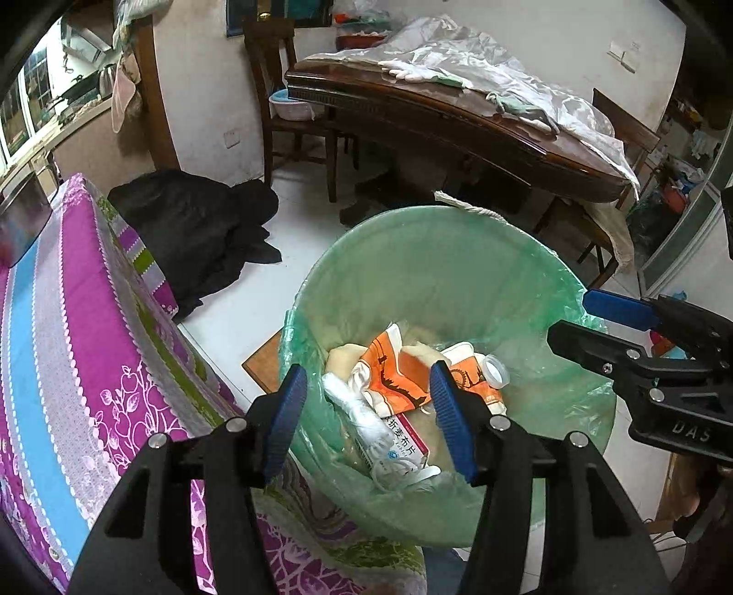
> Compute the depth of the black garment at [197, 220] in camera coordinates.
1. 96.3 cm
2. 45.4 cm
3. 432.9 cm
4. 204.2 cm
1.
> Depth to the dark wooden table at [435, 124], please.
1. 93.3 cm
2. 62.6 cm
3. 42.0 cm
3.
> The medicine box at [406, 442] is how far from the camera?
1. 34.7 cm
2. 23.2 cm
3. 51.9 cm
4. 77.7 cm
2.
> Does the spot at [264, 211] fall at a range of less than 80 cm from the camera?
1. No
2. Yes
1.
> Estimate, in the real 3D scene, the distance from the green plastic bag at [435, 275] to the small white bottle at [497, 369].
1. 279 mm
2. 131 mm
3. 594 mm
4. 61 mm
2.
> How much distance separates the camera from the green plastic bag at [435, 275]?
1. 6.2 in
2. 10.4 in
2.
